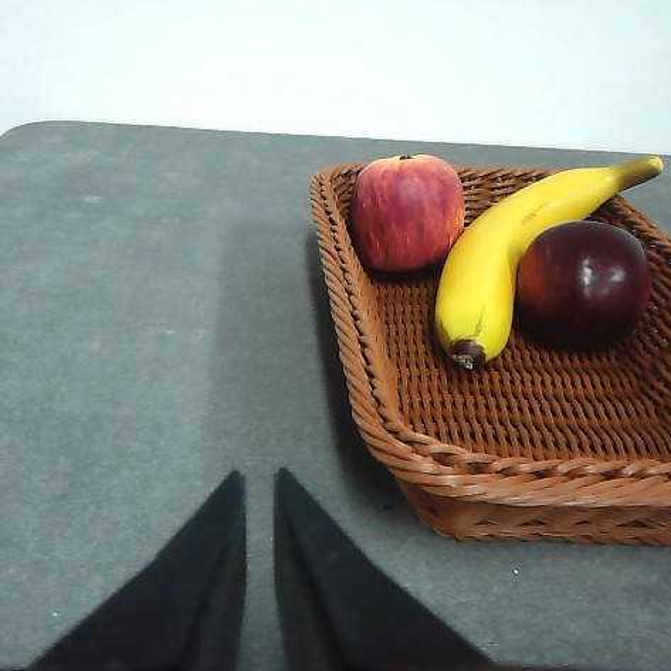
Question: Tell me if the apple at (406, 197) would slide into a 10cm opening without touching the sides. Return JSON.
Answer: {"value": true}

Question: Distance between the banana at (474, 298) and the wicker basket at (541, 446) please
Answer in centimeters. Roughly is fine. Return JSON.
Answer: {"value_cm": 8}

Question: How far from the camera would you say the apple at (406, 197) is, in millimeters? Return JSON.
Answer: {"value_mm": 371}

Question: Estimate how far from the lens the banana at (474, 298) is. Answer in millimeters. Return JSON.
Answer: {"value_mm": 326}

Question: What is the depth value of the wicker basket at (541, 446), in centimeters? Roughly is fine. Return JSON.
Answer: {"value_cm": 29}

